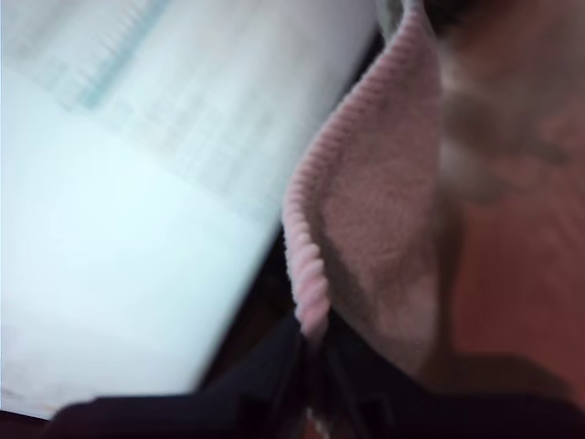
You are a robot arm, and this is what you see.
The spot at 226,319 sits 0.372 meters from the camera.
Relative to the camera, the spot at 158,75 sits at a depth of 0.320 meters.
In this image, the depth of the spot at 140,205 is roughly 0.318 meters.
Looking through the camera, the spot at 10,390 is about 0.273 meters away.
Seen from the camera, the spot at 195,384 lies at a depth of 0.357 meters.
